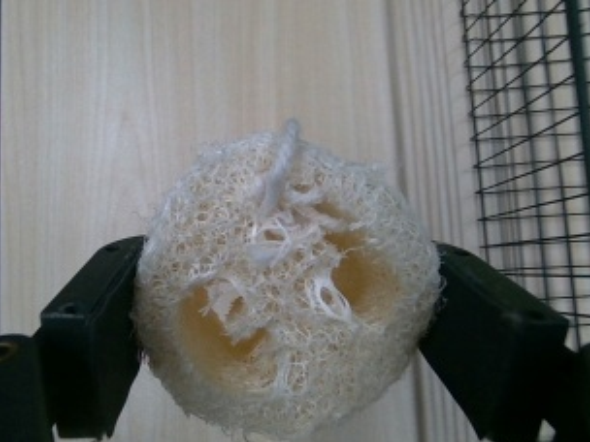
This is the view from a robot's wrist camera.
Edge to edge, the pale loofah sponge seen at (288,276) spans 49 millimetres.
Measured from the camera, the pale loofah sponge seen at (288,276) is 69 millimetres away.
